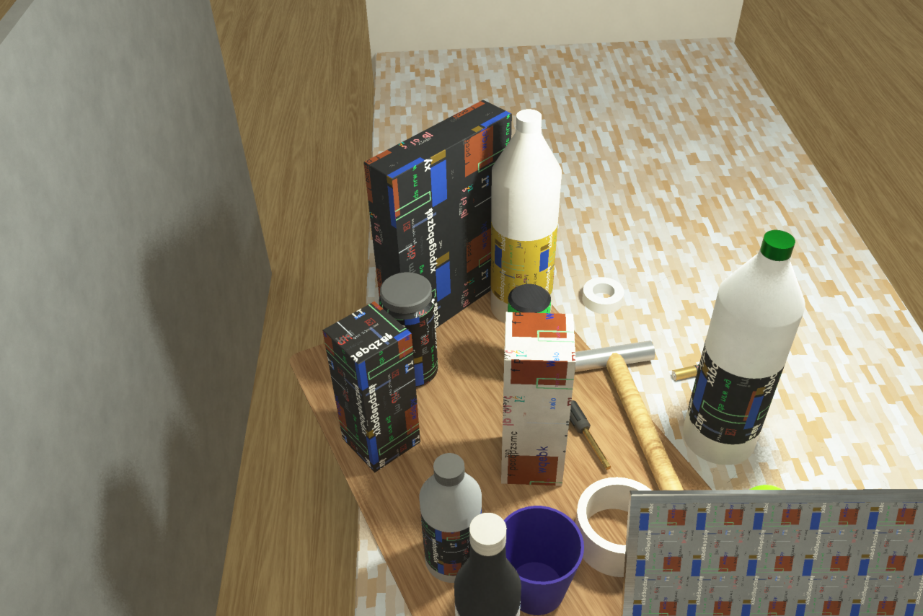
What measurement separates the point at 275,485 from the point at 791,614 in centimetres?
118.9

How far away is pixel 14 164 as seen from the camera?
2.884 feet

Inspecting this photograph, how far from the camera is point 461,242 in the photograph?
112.2cm

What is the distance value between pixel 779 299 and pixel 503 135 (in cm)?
41.3

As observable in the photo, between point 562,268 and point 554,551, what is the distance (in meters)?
0.50

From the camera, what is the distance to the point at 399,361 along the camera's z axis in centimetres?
91.7

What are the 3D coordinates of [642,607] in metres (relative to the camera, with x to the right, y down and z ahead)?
(0.170, 0.281, 0.784)

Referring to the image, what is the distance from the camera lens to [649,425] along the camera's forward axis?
1.02m

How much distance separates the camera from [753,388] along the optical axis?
2.990 ft

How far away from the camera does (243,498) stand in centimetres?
172.4

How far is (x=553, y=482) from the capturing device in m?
0.98

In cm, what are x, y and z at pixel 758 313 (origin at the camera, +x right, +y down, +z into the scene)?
(30.0, 0.5, 84.6)

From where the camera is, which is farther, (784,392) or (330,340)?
(784,392)

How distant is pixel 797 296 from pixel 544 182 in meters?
0.33

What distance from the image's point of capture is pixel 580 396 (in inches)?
42.75

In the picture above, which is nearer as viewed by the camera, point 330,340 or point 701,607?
point 701,607

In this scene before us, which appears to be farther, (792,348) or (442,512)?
(792,348)
